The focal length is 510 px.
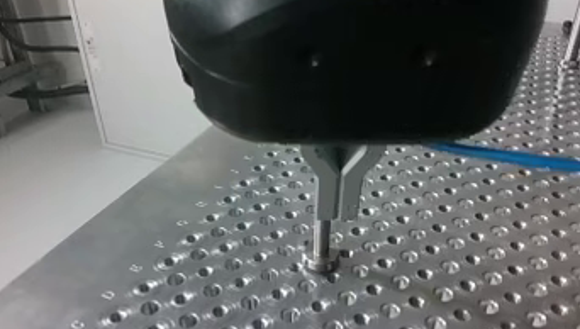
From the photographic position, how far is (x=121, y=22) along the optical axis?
58.50 inches

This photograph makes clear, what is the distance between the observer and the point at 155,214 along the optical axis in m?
0.296

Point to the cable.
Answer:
(543, 160)

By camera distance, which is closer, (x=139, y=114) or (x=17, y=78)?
(x=139, y=114)

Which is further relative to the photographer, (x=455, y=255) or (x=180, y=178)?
(x=180, y=178)

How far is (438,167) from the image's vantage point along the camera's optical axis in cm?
34.2

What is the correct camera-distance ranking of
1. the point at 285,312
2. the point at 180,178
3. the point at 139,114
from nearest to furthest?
the point at 285,312
the point at 180,178
the point at 139,114

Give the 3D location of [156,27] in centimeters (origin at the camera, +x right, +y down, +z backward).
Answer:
(-36.8, -37.7, -144.6)

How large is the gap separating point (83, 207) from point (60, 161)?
0.998 ft

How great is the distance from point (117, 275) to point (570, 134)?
12.82 inches

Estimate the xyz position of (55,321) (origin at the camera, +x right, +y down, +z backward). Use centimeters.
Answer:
(-10.4, 6.9, -22.8)

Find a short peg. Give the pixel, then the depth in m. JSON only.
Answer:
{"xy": [321, 250], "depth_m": 0.252}

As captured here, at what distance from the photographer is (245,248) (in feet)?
0.884

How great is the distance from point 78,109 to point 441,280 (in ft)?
6.667

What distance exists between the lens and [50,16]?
6.134 feet

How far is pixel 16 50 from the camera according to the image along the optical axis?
189.8 centimetres

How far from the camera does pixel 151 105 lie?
62.87 inches

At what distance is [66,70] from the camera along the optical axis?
77.31 inches

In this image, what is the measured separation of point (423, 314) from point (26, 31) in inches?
79.34
